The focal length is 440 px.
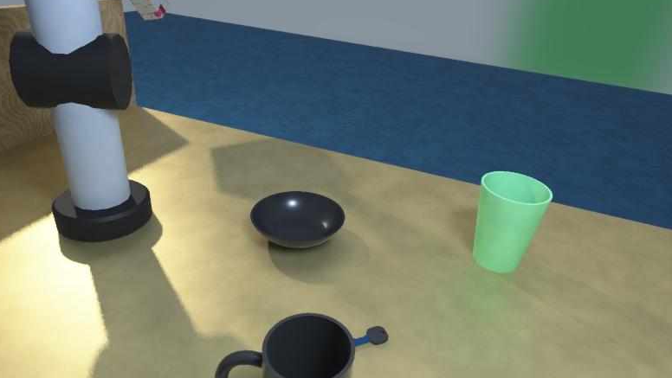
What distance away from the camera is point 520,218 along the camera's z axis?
50.9cm

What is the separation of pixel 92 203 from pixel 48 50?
0.184 meters

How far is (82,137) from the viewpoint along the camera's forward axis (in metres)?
0.517

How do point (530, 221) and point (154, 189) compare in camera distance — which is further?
point (154, 189)

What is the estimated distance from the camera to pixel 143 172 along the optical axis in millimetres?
728

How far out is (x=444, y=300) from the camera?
510 mm

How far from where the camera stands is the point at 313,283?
52.2 centimetres

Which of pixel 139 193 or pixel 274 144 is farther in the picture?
pixel 274 144

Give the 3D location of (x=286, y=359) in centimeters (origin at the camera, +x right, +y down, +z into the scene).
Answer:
(-3.9, 13.5, 35.6)

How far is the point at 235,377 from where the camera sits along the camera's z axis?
406 millimetres

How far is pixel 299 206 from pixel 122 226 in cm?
22.7

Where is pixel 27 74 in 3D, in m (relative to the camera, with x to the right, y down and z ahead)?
(-0.316, -0.118, 0.467)

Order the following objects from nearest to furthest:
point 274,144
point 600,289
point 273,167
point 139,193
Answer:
point 600,289
point 139,193
point 273,167
point 274,144

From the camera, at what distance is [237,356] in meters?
0.322

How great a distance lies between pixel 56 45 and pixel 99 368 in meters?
0.323

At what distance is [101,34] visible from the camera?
49.4 cm

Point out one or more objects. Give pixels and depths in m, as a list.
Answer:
- key (372, 336): 0.452 m
- bowl (297, 218): 0.633 m
- cup (507, 219): 0.514 m

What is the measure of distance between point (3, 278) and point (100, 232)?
10.2cm
